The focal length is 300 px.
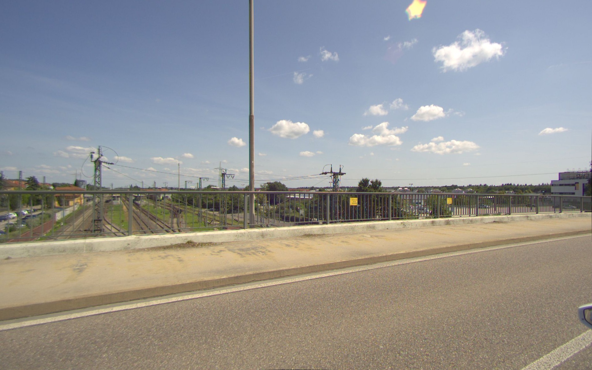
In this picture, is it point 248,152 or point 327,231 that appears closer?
point 248,152

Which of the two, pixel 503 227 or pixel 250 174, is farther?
pixel 503 227

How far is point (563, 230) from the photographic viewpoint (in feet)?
34.6

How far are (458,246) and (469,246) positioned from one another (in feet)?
1.22

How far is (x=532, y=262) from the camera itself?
614 cm

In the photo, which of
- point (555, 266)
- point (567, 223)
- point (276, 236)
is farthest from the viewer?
point (567, 223)

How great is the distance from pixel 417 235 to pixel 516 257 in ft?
7.34

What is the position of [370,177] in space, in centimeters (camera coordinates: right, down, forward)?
(1498, -202, 6287)

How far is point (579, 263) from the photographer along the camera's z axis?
6.26 m

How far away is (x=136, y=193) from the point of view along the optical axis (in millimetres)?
6338

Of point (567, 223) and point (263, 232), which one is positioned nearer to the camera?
point (263, 232)

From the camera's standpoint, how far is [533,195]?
49.4ft

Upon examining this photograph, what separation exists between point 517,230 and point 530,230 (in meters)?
0.40

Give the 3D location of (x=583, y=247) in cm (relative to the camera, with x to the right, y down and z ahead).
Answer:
(729, 147, 775)

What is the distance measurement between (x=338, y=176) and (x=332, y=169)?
3.25ft

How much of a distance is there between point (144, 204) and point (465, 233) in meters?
8.44

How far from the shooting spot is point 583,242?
8478 mm

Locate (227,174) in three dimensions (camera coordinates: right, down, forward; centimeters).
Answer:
(-1488, -256, 6360)

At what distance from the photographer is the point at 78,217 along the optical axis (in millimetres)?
5846

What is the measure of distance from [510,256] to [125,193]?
26.9 feet

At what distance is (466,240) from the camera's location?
7775mm

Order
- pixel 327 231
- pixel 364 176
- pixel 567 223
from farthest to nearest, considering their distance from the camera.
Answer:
pixel 364 176, pixel 567 223, pixel 327 231

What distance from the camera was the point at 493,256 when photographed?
6513 mm
